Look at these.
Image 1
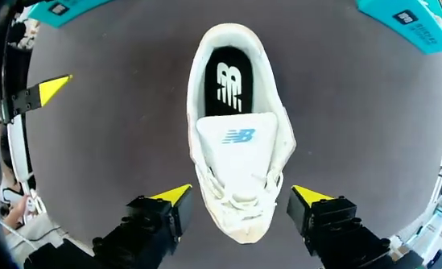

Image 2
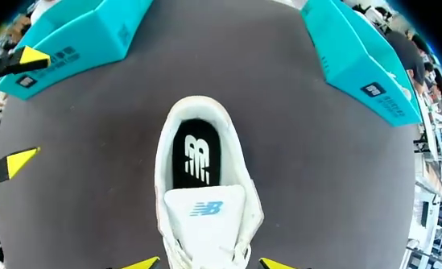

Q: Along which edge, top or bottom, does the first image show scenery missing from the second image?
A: bottom
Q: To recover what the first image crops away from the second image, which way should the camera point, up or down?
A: up
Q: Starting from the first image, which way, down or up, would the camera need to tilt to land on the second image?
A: up
